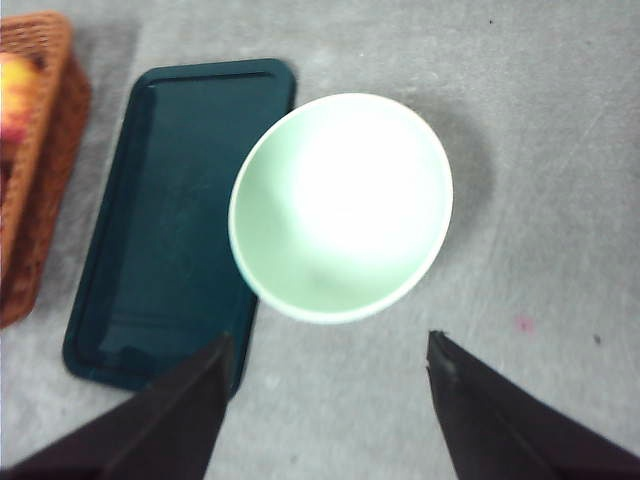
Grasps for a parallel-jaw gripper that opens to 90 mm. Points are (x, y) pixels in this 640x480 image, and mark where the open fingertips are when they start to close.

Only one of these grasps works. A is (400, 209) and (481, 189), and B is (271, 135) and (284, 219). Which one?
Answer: A

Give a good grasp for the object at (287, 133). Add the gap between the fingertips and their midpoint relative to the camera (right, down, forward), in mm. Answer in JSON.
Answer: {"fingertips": [[239, 167], [318, 185]], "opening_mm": 66, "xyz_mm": [-36, -44, 316]}

